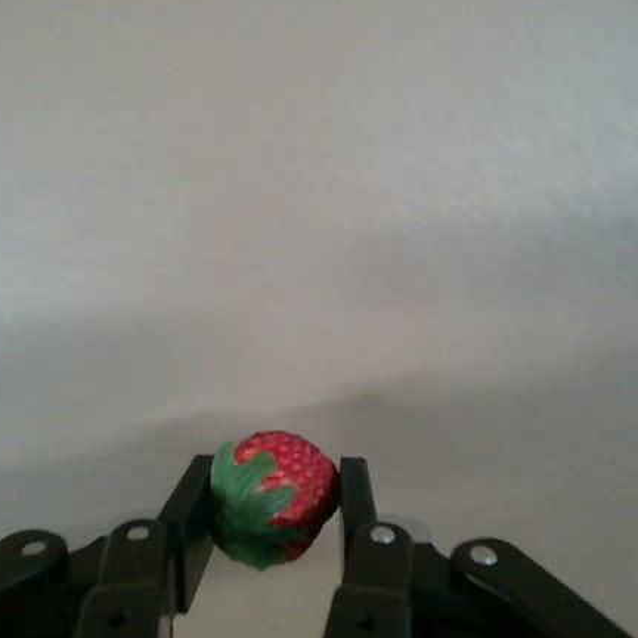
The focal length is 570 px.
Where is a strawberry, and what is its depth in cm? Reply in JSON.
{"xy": [273, 517], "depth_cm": 12.8}
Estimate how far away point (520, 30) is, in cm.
20.7
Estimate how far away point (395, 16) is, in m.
0.204
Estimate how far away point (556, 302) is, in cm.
21.2
